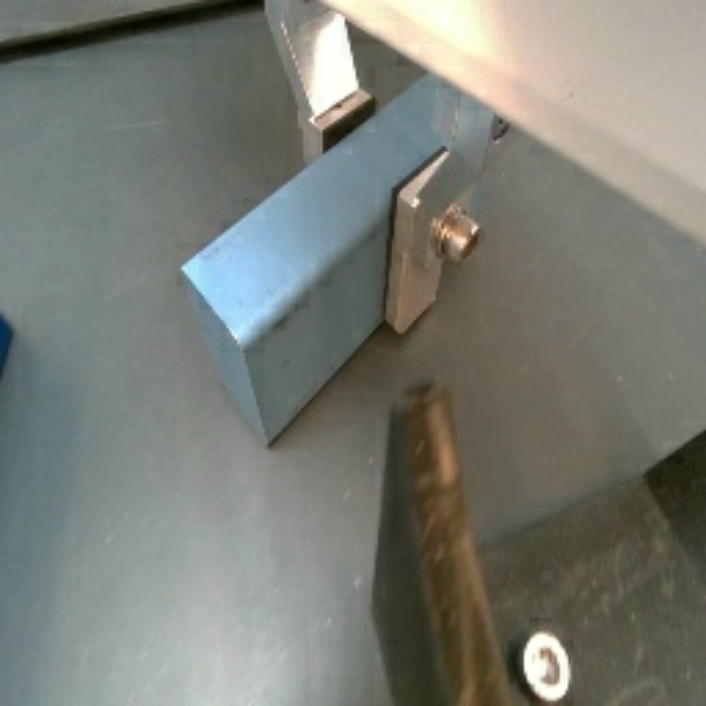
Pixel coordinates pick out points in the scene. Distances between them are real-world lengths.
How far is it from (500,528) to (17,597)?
0.414 ft

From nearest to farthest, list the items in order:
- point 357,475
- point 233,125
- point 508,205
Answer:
1. point 357,475
2. point 508,205
3. point 233,125

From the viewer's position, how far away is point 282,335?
0.365 feet

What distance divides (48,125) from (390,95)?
0.163 meters

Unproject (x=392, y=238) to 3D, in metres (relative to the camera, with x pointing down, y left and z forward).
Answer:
(-0.026, -0.014, 0.129)

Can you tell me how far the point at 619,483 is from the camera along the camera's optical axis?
0.393 ft

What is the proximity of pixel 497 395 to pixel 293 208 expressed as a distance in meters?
0.074

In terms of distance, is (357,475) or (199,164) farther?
(199,164)

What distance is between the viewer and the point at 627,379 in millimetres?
135

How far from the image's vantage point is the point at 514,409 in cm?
13.1

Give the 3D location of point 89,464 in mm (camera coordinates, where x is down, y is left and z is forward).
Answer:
(24, 75, 126)

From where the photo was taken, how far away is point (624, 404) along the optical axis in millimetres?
131

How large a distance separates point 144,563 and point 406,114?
12.7 cm

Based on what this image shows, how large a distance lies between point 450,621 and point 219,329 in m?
0.081

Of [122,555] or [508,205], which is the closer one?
[122,555]

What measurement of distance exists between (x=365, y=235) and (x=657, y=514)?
9.3 centimetres

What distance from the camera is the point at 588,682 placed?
0.093 metres

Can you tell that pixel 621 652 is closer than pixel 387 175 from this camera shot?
Yes

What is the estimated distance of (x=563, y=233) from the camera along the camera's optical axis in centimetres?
16.4

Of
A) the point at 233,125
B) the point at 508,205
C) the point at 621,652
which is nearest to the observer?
the point at 621,652

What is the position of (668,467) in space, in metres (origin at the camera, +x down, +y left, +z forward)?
(0.021, -0.083, 0.109)

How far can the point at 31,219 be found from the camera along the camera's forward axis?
17.3 centimetres

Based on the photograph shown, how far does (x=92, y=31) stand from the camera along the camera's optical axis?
0.791 ft
